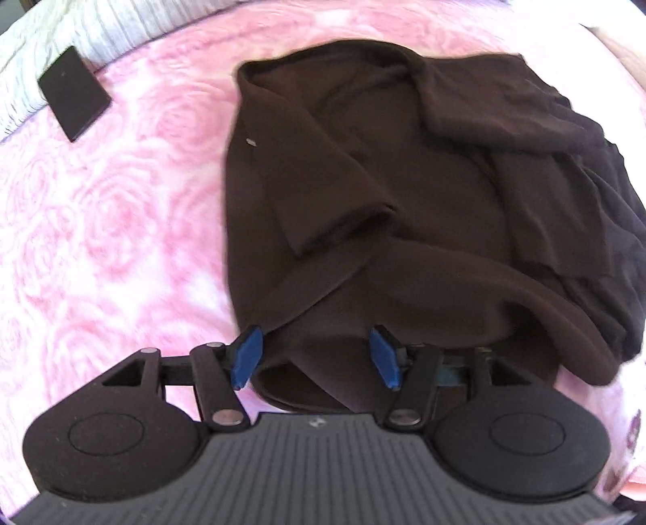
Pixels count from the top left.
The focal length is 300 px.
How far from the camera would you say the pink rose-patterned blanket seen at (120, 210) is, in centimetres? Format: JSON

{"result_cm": 22.1}

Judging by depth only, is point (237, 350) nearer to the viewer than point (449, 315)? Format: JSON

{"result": true}

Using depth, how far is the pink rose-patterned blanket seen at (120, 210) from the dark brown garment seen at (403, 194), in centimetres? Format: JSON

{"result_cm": 23.8}

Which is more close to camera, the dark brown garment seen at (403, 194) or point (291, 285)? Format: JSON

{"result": "point (291, 285)"}

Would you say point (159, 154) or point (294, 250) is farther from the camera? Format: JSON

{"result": "point (159, 154)"}

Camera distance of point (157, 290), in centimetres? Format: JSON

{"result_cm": 20.1}

